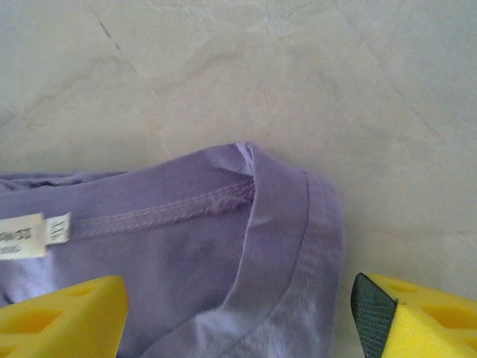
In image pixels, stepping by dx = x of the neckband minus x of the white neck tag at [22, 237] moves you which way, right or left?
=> right
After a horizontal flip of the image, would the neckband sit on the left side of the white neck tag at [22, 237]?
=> yes
